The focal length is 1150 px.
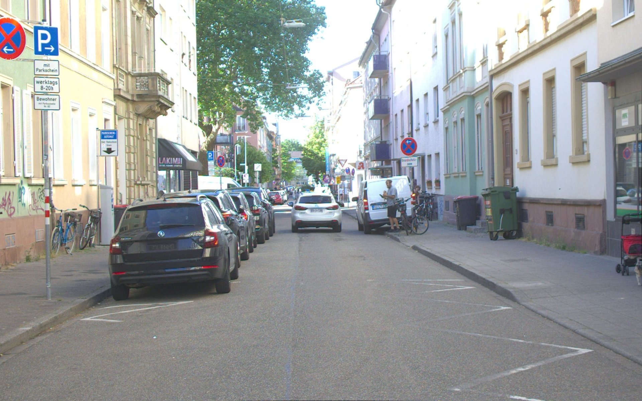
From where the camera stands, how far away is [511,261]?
71.9 ft

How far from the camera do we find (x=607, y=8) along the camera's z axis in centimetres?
2137

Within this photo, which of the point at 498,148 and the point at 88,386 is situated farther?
the point at 498,148

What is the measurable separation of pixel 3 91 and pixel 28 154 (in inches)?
81.0

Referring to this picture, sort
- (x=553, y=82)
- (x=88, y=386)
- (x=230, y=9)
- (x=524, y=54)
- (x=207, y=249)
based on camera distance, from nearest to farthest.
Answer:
(x=88, y=386), (x=207, y=249), (x=553, y=82), (x=524, y=54), (x=230, y=9)

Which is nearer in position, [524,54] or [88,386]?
[88,386]

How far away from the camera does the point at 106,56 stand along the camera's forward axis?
3350 centimetres

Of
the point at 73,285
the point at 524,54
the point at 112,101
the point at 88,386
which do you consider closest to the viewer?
the point at 88,386

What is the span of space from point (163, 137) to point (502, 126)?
16.8 meters

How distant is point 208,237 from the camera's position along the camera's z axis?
16159 millimetres

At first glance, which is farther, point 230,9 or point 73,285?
point 230,9

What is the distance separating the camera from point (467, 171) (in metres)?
40.8

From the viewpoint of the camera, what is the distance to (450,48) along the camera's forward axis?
1826 inches

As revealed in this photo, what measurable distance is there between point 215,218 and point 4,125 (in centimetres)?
760

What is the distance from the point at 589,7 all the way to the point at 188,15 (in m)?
36.0

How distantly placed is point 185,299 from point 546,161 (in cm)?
1325

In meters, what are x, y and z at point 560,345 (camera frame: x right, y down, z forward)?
(2.40, 1.47, 11.34)

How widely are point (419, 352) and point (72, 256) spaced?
56.6 ft

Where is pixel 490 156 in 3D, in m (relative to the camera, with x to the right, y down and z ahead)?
(5.53, -1.28, 36.87)

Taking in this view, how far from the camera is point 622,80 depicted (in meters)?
19.9

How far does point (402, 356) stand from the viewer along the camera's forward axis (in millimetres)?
10631

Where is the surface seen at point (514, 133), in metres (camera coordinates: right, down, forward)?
(5.59, -1.80, 32.82)

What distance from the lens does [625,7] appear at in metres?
20.3
